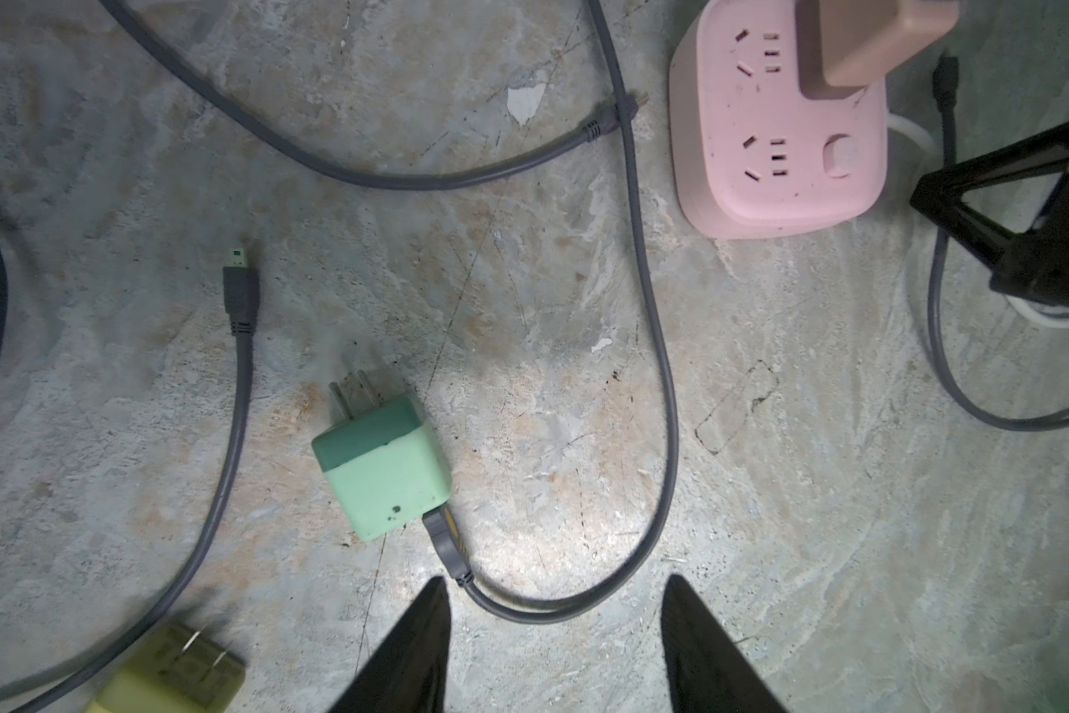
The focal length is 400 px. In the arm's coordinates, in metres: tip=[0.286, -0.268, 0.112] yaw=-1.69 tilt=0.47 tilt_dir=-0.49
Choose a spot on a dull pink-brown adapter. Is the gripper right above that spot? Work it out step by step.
Dull pink-brown adapter: at (868, 41)
Where the gripper would land: (516, 466)
Offset right in the picture: about 0.126 m
Offset up in the picture: about 0.161 m
Picture right, in the arm's axes = (cos(yaw), sin(yaw)) = (cos(-1.69), sin(-1.69)) = (-0.119, -0.993)
Picture up, in the arm's axes = (-sin(yaw), cos(yaw)) = (0.993, -0.119)
Move = offset right * picture right + offset up * picture up = 0.126 * (-0.119, -0.993) + 0.161 * (0.993, -0.119) = (0.145, -0.144) m
Target = tip + move = (0.286, -0.268) + (0.145, -0.144) = (0.431, -0.412) m
Length of the move = sqrt(0.145^2 + (-0.144)^2) = 0.204 m
Lined up (within 0.02 m)? 0.204 >= 0.02, so no
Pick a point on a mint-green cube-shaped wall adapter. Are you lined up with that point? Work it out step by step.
Mint-green cube-shaped wall adapter: at (386, 474)
Where the gripper would land: (516, 466)
Offset right in the picture: about -0.054 m
Offset up in the picture: about 0.008 m
Picture right, in the arm's axes = (cos(yaw), sin(yaw)) = (cos(-1.69), sin(-1.69)) = (-0.119, -0.993)
Picture up, in the arm's axes = (-sin(yaw), cos(yaw)) = (0.993, -0.119)
Move = offset right * picture right + offset up * picture up = -0.054 * (-0.119, -0.993) + 0.008 * (0.993, -0.119) = (0.014, 0.053) m
Target = tip + move = (0.286, -0.268) + (0.014, 0.053) = (0.300, -0.215) m
Length of the move = sqrt(0.014^2 + 0.053^2) = 0.055 m
Lined up (within 0.02 m)? 0.055 >= 0.02, so no
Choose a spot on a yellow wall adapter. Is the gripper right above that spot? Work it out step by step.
Yellow wall adapter: at (170, 679)
Where the gripper would land: (516, 466)
Offset right in the picture: about -0.137 m
Offset up in the picture: about -0.066 m
Picture right, in the arm's axes = (cos(yaw), sin(yaw)) = (cos(-1.69), sin(-1.69)) = (-0.119, -0.993)
Picture up, in the arm's axes = (-sin(yaw), cos(yaw)) = (0.993, -0.119)
Move = offset right * picture right + offset up * picture up = -0.137 * (-0.119, -0.993) + (-0.066) * (0.993, -0.119) = (-0.049, 0.144) m
Target = tip + move = (0.286, -0.268) + (-0.049, 0.144) = (0.237, -0.124) m
Length of the move = sqrt((-0.049)^2 + 0.144^2) = 0.152 m
Lined up (within 0.02 m)? 0.152 >= 0.02, so no
